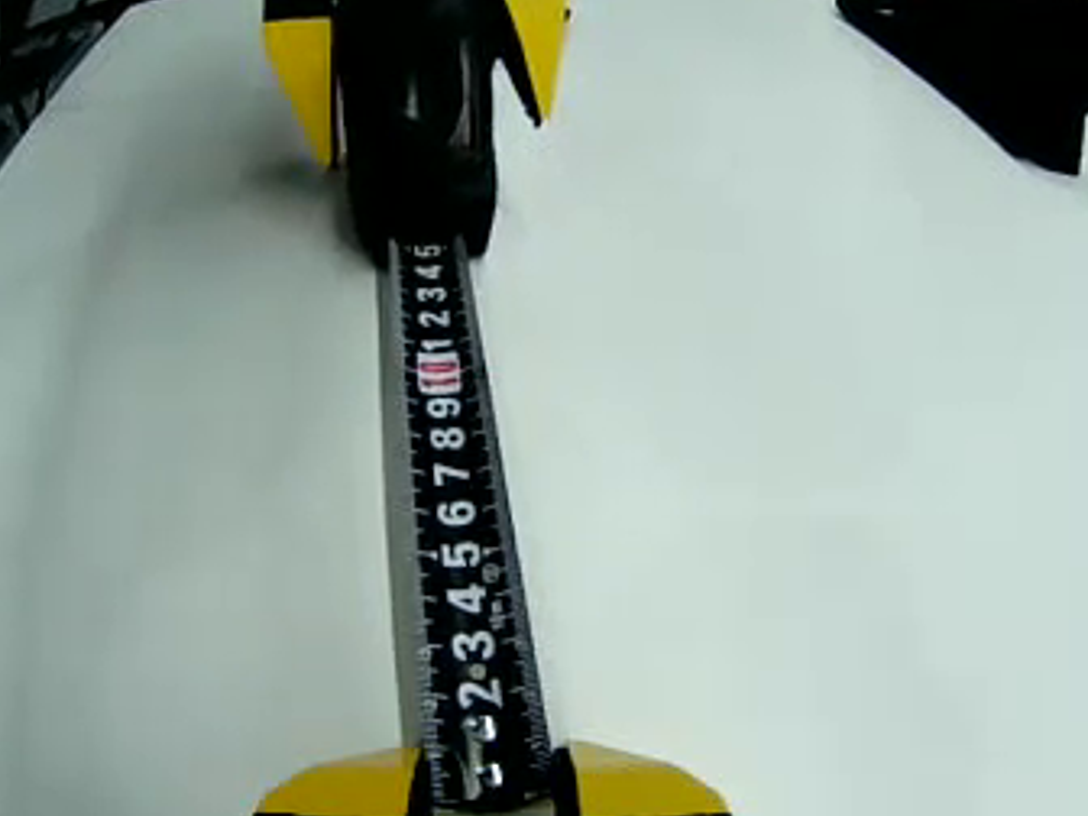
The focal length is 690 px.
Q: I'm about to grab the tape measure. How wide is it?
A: 22 millimeters
